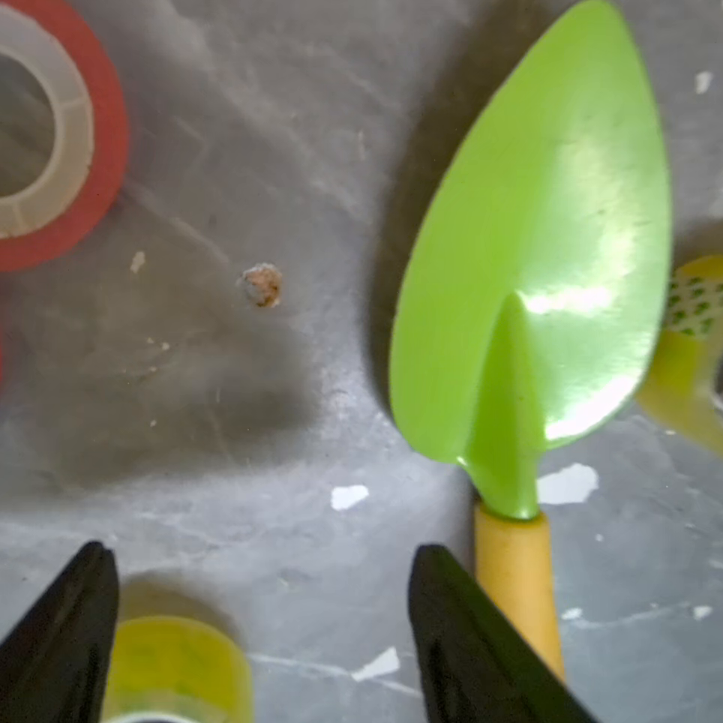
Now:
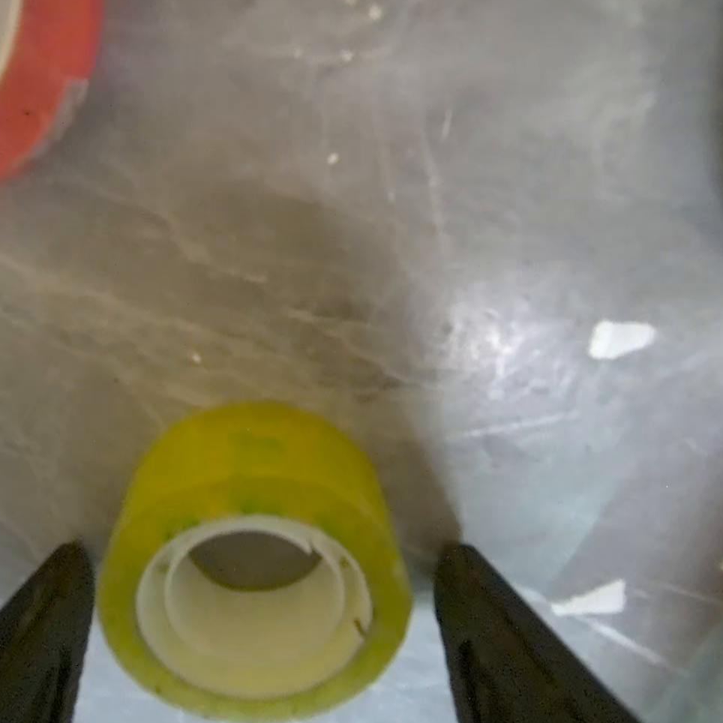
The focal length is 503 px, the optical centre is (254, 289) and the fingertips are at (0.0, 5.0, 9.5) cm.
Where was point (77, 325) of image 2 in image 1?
out of view
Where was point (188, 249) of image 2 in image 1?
[67, 487]
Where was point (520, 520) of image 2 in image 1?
[317, 619]
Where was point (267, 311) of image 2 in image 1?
[124, 516]
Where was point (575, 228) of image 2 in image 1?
[304, 439]
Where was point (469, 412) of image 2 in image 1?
[267, 556]
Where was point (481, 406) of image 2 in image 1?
[273, 551]
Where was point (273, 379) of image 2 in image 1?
[134, 558]
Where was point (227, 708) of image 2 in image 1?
out of view
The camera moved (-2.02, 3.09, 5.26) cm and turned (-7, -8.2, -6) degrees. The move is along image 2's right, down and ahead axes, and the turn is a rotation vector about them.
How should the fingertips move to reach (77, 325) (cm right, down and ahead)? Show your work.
Match in image 1: out of view, so can't triangulate
Depth ≈ 8.1 cm
Right of the camera = (x - centre x) · depth / focal length = (77 - 254) · 8.1 / 503 = -2.9 cm
Down from the camera = (y - centre y) · depth / focal length = (325 - 289) · 8.1 / 503 = 0.6 cm
Offset = (right, down, depth) - fingertips = (-2.9, 0.6, 8.1) - (0.0, 5.0, 9.5) = (-2.9, -4.4, -1.4) cm
Between the fingers? no
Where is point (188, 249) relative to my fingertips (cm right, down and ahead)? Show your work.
Match in image 1: (67, 487)
Lens distortion: small, but non-square pixels can throw off triangulation
Depth ≈ 7.6 cm
Right of the camera = (x - centre x) · depth / focal length = (188 - 254) · 7.6 / 503 = -1.0 cm
Down from the camera = (y - centre y) · depth / focal length = (249 - 289) · 7.6 / 503 = -0.6 cm
Offset = (right, down, depth) - fingertips = (-1.0, -0.6, 7.6) - (0.0, 5.0, 9.5) = (-1.0, -5.6, -1.9) cm
Between the fingers? no
